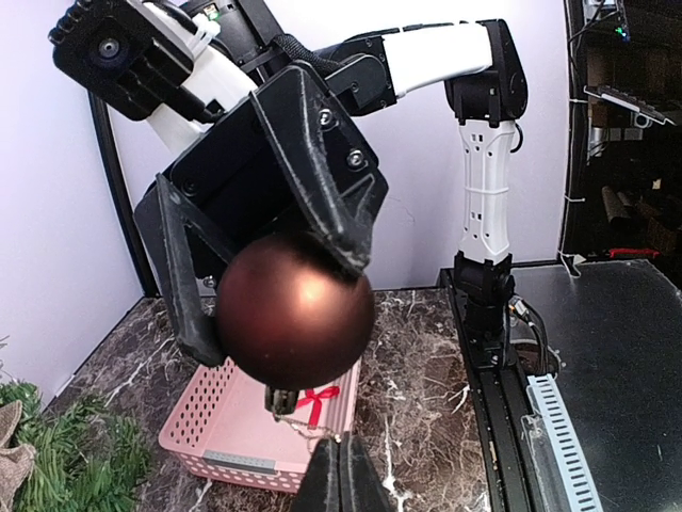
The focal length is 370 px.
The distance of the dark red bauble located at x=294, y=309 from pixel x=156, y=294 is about 94 cm.
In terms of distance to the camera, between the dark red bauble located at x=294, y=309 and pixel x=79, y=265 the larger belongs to pixel x=79, y=265.
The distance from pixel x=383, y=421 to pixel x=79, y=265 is 67 cm.
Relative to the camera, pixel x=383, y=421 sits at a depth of 44 cm.
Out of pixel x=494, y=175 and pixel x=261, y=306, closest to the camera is pixel x=261, y=306.
